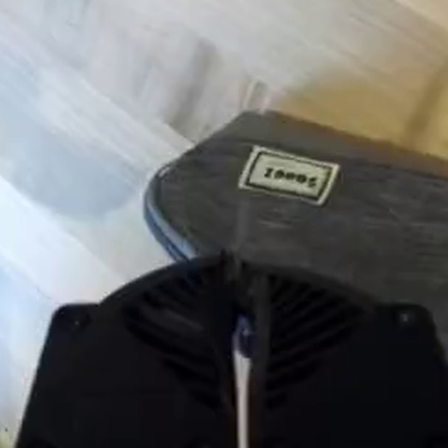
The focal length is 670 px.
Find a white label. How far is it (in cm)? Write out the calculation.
Location: (287, 175)
Edges: (246, 166), (332, 185)
Apparent size = sqrt((332 - 246)^2 + (185 - 166)^2) = 88 px
True size: about 3.5 cm
Depth = focal length * true size / apparent size = 670 * 3.5 / 88 = 26.6 cm
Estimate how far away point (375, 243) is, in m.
0.23
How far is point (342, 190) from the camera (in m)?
0.25
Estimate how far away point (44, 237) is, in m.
0.40
